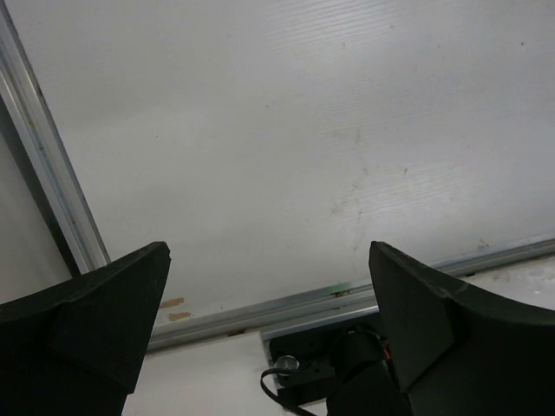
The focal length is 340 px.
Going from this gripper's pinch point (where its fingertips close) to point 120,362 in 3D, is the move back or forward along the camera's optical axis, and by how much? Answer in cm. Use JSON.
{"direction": "back", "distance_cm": 4.2}

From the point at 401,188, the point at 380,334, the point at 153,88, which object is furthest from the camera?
the point at 380,334

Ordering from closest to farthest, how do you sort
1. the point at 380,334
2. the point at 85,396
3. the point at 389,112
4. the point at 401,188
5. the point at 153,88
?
the point at 85,396
the point at 153,88
the point at 389,112
the point at 401,188
the point at 380,334

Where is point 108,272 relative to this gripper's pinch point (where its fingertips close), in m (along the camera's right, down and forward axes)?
(-0.048, 0.003, -0.043)

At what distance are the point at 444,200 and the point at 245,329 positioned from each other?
0.890ft

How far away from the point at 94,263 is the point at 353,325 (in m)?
0.308

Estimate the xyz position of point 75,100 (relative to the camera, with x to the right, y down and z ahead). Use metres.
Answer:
(-0.189, -0.103, 0.310)

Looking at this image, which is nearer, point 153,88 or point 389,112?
point 153,88

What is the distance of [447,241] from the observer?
0.388 metres

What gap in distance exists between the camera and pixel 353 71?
324 millimetres

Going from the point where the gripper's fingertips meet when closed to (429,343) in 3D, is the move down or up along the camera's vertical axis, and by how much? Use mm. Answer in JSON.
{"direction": "down", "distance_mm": 19}

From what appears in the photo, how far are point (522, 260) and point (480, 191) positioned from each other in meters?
0.113

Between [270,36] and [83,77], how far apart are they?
0.569 ft

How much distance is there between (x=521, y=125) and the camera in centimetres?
35.5

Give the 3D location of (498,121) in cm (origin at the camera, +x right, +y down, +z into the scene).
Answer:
(22.8, -9.5, 35.1)

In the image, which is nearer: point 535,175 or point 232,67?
point 232,67

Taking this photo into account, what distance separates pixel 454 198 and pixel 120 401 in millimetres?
369

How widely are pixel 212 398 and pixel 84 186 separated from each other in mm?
293

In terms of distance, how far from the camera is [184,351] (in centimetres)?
39.7

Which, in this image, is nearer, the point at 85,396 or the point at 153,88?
the point at 85,396

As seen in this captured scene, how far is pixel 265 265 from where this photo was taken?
37.7cm

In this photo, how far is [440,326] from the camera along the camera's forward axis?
0.085m

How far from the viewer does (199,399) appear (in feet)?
1.376

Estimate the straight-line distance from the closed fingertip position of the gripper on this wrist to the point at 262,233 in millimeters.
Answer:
216

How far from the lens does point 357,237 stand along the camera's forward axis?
376 millimetres

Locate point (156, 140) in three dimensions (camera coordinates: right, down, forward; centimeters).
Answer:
(-11.9, -7.0, 32.7)

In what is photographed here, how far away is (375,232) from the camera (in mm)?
376
